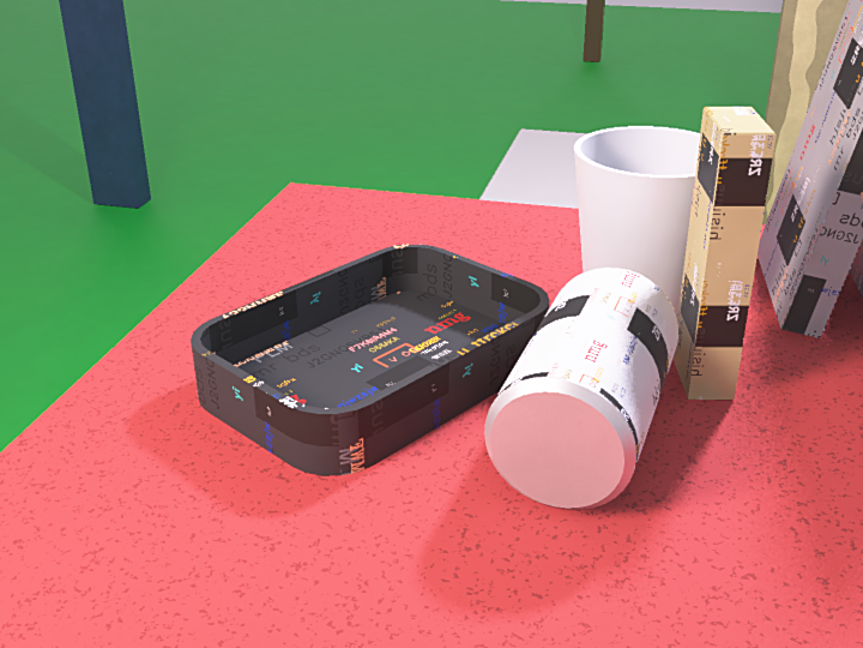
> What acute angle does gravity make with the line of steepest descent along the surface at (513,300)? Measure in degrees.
roughly 0°
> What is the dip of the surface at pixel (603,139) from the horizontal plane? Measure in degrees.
roughly 81°
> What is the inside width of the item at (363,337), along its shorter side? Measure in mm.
roughly 111 mm
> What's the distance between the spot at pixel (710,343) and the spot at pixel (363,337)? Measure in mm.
roughly 189 mm
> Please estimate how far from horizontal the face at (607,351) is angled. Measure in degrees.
roughly 21°
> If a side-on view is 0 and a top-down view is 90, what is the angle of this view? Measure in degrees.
roughly 28°
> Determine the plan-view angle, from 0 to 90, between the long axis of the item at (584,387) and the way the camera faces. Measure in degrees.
roughly 21°
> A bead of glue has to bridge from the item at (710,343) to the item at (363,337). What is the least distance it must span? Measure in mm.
roughly 69 mm
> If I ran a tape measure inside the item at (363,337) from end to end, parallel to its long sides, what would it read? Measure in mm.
roughly 165 mm
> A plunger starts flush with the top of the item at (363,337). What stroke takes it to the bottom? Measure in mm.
roughly 29 mm
